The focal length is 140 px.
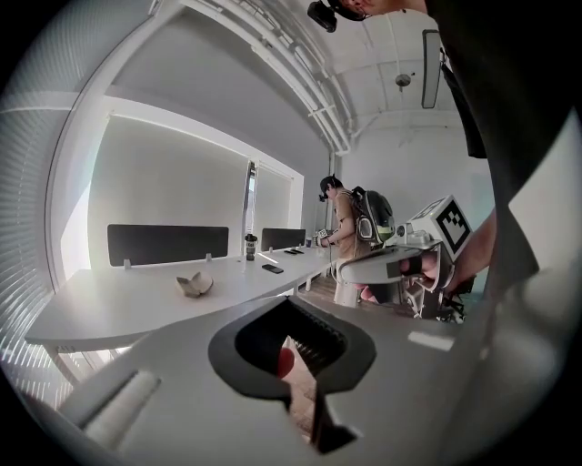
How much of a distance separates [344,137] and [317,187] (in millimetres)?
1174

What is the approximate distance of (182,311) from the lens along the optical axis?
0.355m

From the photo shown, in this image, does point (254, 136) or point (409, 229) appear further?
point (254, 136)

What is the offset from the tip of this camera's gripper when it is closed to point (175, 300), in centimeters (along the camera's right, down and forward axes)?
(-44.0, 21.1, 28.8)

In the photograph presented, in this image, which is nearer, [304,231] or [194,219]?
[194,219]

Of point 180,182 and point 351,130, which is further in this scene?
point 351,130

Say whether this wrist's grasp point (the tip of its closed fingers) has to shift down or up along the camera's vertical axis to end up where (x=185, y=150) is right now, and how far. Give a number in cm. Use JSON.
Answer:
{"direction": "up", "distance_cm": 69.6}

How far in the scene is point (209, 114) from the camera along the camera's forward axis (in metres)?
0.819

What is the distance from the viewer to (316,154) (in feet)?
7.525

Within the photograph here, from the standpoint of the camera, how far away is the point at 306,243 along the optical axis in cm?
188.3

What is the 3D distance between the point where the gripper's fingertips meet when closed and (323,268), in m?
1.038

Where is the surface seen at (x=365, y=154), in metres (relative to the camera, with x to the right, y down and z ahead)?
(1.718, -1.764, 2.674)

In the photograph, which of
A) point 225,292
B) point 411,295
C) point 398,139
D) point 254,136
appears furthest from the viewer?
point 398,139

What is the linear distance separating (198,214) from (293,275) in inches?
35.26

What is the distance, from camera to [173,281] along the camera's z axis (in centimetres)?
52.6

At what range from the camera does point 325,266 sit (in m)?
1.111

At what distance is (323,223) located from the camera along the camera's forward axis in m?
2.669

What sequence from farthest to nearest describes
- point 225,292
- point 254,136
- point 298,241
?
point 298,241 → point 254,136 → point 225,292

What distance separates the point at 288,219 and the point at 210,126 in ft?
4.924

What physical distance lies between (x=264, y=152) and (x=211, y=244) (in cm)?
103.5

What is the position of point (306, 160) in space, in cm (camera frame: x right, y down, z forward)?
(27.0, -113.2, 204.8)

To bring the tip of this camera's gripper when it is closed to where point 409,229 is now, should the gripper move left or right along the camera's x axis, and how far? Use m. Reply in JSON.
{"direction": "right", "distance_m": 0.172}

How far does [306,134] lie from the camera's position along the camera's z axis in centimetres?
199.8

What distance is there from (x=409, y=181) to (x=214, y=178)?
3327 mm

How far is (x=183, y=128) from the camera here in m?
0.763

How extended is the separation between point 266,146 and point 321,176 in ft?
4.739

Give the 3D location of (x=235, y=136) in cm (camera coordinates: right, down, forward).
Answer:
(-47.3, -82.6, 101.8)
